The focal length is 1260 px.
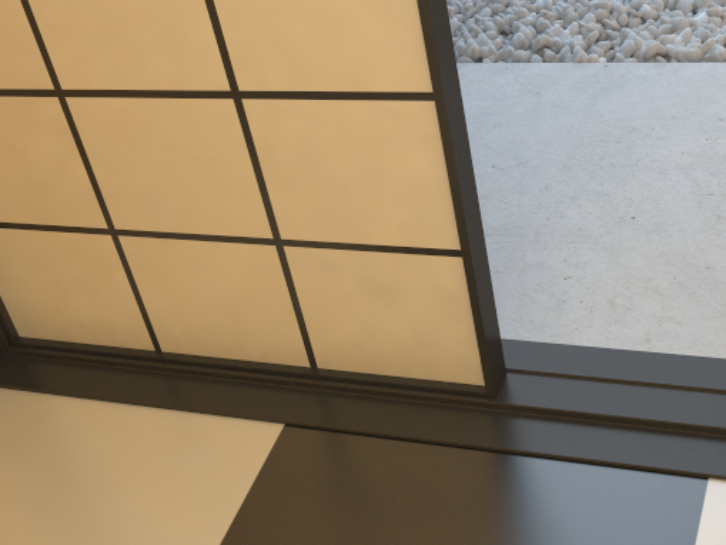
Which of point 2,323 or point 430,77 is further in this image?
point 2,323

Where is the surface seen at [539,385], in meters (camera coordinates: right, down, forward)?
(0.27, 0.18, 1.96)

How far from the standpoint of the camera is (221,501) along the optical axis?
6.29 feet

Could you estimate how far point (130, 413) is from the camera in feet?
6.96

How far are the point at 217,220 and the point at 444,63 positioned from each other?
492 millimetres

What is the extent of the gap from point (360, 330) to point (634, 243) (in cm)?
71

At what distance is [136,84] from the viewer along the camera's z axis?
182 cm

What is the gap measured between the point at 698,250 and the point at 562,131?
0.53 m

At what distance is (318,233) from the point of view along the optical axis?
74.2 inches

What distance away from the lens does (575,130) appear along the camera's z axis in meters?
2.80

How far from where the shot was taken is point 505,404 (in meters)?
1.94

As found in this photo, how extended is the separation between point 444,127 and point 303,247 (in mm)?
353

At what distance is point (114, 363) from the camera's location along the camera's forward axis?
2211mm

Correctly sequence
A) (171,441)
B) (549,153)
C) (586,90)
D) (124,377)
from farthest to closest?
(586,90) > (549,153) > (124,377) > (171,441)

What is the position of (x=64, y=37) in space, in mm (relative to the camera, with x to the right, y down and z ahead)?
(-430, -338, 1813)

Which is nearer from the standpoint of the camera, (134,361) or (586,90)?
(134,361)

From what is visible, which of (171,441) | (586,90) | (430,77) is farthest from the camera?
(586,90)

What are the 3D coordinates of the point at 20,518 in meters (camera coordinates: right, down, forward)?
(-0.54, 0.39, 1.97)

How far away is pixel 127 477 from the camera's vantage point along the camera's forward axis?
2.00 metres

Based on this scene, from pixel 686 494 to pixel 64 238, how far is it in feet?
3.50

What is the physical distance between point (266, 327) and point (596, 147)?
1007mm

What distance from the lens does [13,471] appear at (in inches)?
81.1
